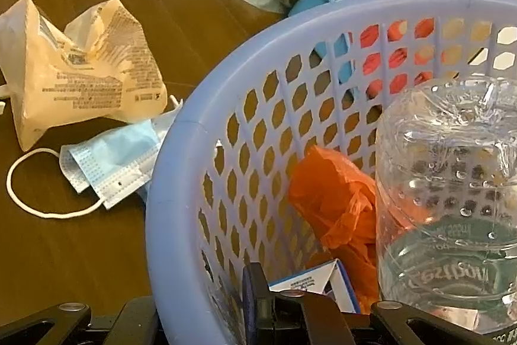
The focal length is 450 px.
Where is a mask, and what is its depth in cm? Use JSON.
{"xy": [114, 163], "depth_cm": 27.6}
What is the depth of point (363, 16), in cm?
18.8
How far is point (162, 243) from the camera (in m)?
0.10
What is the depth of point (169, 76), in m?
0.42
